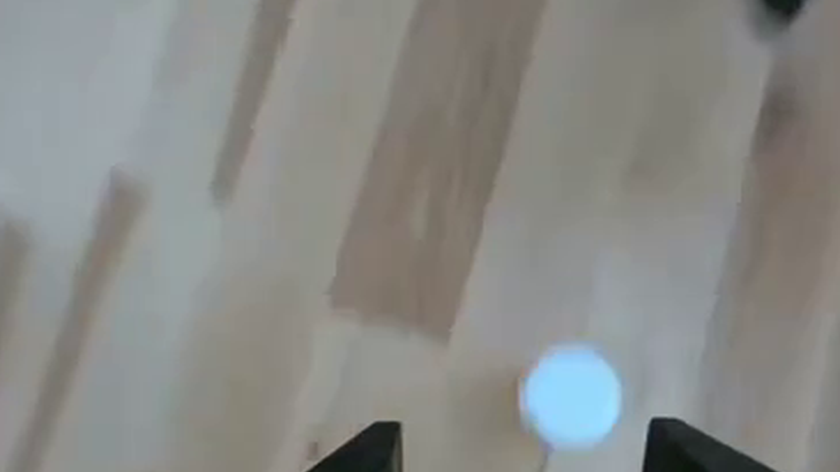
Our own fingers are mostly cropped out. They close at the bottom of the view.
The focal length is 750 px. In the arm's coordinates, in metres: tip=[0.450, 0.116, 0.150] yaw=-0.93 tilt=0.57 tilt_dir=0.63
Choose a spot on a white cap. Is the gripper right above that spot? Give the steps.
White cap: at (569, 397)
Spot straight below the gripper: (484, 470)
Offset right in the image ≈ 0.020 m
Offset up in the image ≈ 0.019 m
Image right, in the arm's axes = (cos(yaw), sin(yaw)) = (cos(-0.93), sin(-0.93)) = (0.598, -0.802)
Image up, in the arm's axes = (-sin(yaw), cos(yaw)) = (0.802, 0.598)
Move = offset right × image right + offset up × image up = 0.020 × (0.598, -0.802) + 0.019 × (0.802, 0.598) = (0.027, -0.005) m
Target = tip + move = (0.450, 0.116) + (0.027, -0.005) = (0.477, 0.111) m
Length of the move = √(0.027² + (-0.005)²) = 0.027 m
Lined up (within 0.02 m)? 0.027 ≥ 0.02, so no
